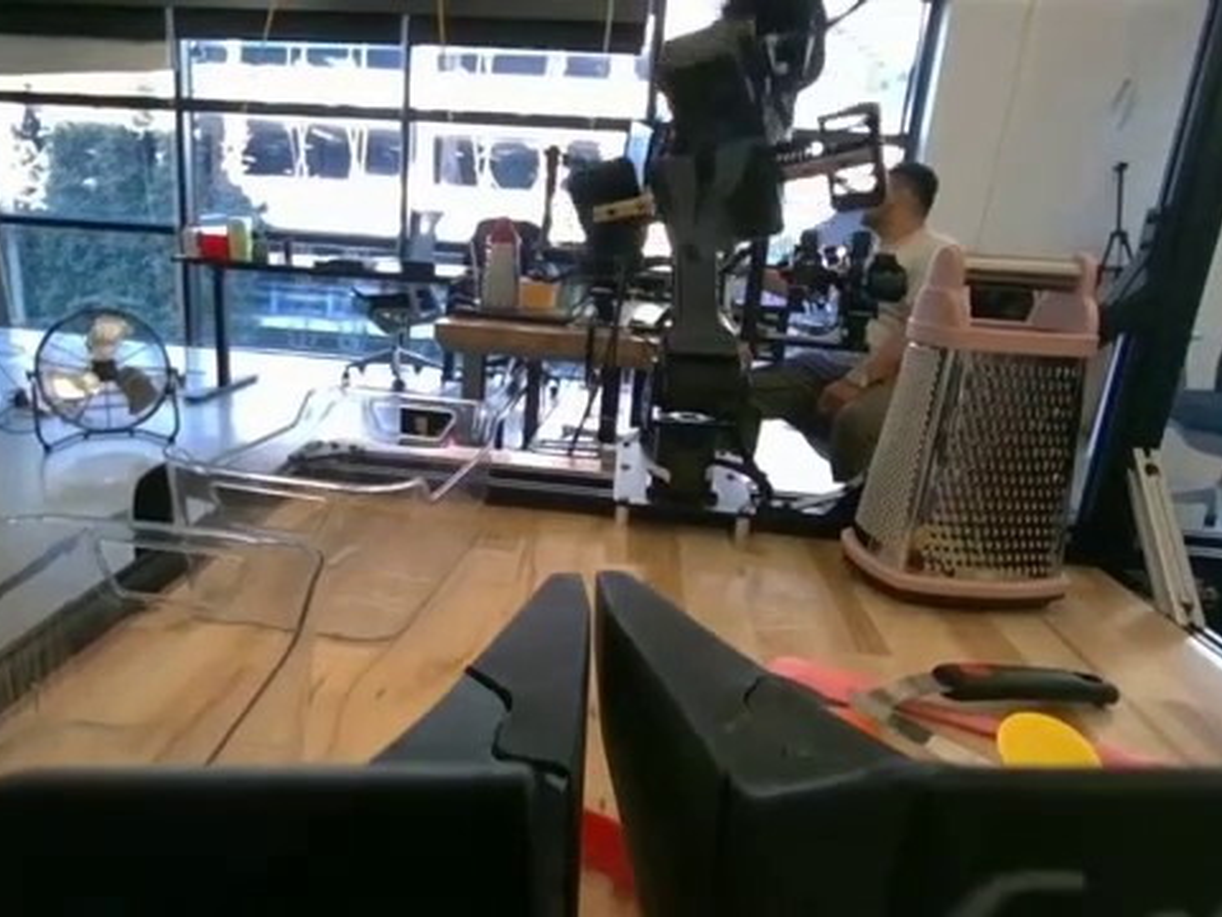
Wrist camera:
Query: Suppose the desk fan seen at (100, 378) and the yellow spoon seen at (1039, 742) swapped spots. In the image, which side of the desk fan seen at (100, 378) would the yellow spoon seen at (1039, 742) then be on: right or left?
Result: left
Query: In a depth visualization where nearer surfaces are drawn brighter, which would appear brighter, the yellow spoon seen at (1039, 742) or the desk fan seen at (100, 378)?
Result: the yellow spoon
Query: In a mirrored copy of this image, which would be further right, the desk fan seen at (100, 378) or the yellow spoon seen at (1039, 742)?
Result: the desk fan
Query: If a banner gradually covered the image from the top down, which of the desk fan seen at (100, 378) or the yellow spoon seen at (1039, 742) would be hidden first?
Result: the desk fan
